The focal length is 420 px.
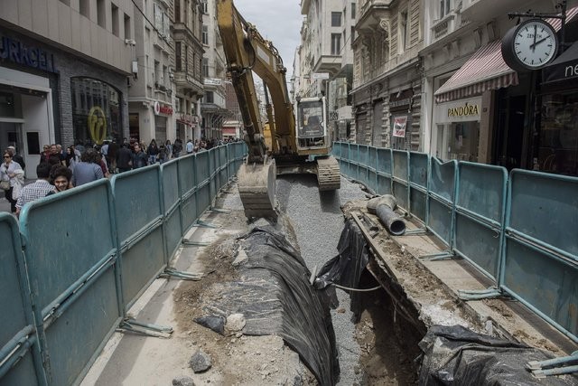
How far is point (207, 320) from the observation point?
421 cm

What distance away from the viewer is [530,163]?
1067 cm

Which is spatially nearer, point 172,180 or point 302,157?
point 172,180

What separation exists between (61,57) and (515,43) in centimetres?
1497

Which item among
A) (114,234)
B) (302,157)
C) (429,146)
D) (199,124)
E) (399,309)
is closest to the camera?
(114,234)

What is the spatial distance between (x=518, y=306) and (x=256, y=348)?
124 inches

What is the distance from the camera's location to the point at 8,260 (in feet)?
7.41

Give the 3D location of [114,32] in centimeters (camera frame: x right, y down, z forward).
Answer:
(-849, -781, 2023)

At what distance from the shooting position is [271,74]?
995 centimetres

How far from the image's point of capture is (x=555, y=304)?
408cm

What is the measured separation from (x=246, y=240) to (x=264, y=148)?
2.50 meters

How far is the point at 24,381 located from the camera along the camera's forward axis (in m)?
2.37

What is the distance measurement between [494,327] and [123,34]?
21613mm

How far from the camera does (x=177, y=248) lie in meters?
6.71

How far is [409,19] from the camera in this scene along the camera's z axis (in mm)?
19094

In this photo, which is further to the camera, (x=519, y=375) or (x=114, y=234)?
(x=114, y=234)

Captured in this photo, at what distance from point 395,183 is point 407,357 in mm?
5383

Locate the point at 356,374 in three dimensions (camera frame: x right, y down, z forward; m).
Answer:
(1.08, 2.92, 6.70)

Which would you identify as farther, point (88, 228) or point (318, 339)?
point (318, 339)

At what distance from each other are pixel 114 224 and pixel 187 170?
3.89 metres

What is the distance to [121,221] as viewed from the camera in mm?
4219

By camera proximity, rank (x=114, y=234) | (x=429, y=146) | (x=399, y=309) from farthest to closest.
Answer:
(x=429, y=146) → (x=399, y=309) → (x=114, y=234)

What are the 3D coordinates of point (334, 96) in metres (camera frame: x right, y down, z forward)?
(4.55, -9.63, 41.53)
